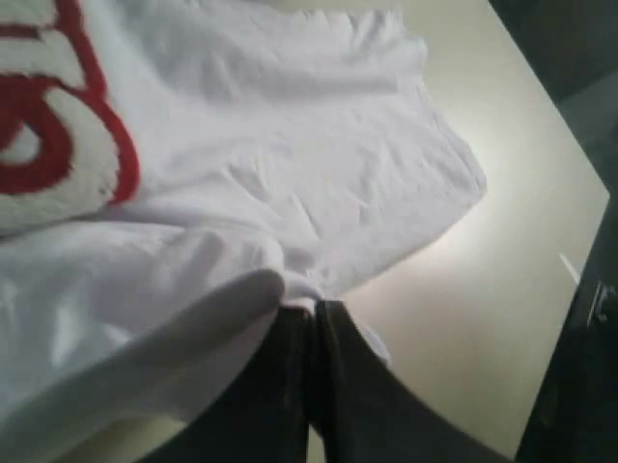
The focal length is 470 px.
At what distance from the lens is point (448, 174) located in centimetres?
49.0

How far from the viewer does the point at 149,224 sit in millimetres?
222

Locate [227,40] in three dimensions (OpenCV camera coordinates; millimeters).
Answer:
(-50, -106, 298)

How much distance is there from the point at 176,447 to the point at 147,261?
154 millimetres

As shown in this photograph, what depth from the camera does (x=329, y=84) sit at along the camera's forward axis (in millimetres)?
401

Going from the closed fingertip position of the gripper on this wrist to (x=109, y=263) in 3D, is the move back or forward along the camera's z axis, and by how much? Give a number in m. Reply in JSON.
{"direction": "forward", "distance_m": 0.075}

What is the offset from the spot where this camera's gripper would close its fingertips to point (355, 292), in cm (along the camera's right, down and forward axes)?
(3.2, 2.5, 20.7)

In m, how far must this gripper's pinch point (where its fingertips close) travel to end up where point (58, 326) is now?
0.109

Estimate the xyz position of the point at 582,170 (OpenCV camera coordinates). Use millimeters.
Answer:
(460, -67, 802)

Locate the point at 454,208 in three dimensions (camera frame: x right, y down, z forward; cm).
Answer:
(14.4, -0.1, 46.6)

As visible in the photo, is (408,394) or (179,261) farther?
(179,261)

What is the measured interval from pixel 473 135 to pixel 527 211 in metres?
0.113

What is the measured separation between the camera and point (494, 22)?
0.859 metres

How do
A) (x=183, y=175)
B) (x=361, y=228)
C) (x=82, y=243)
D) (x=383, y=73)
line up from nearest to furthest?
(x=82, y=243), (x=183, y=175), (x=361, y=228), (x=383, y=73)

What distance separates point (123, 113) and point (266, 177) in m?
0.101

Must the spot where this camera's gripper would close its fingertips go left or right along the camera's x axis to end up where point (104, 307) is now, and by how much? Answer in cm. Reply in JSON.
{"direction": "left", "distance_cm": 8.2}

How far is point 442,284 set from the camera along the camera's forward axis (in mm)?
398

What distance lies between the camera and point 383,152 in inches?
16.59

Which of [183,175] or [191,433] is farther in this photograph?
[183,175]

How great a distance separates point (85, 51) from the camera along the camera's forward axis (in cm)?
21.8

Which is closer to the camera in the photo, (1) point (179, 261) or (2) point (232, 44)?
(1) point (179, 261)

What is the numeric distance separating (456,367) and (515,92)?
54.0 centimetres

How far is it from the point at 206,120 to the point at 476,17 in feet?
2.191

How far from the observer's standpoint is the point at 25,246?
0.593 feet

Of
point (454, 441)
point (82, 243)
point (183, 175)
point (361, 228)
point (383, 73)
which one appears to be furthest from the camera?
point (383, 73)

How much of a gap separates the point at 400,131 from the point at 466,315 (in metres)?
0.180

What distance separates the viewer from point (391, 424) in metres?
0.067
